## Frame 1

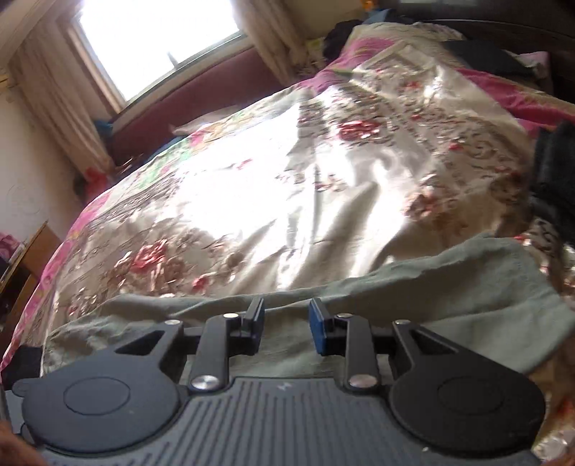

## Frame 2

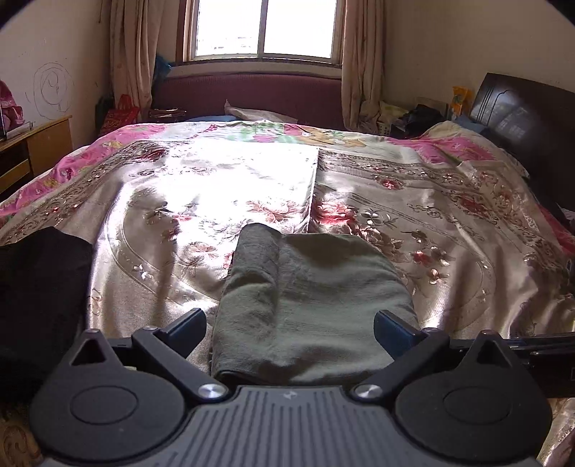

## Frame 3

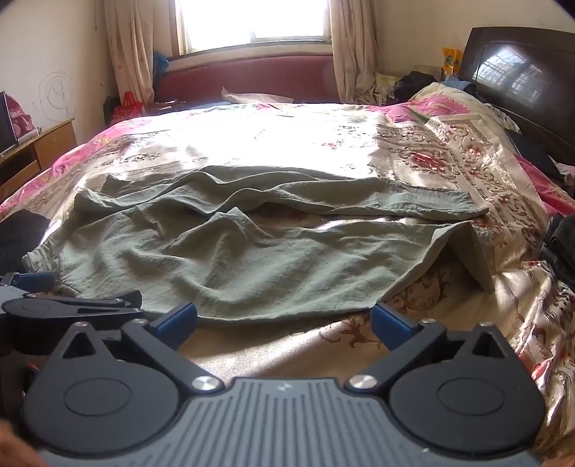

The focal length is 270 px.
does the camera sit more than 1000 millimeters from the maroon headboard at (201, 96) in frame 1 Yes
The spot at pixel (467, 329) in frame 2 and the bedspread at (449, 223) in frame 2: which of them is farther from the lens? The bedspread at (449, 223) in frame 2 is further away.
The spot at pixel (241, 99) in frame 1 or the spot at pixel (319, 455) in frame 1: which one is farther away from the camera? The more distant is the spot at pixel (241, 99) in frame 1.
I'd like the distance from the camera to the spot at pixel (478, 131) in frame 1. I'd estimate 294 millimeters.
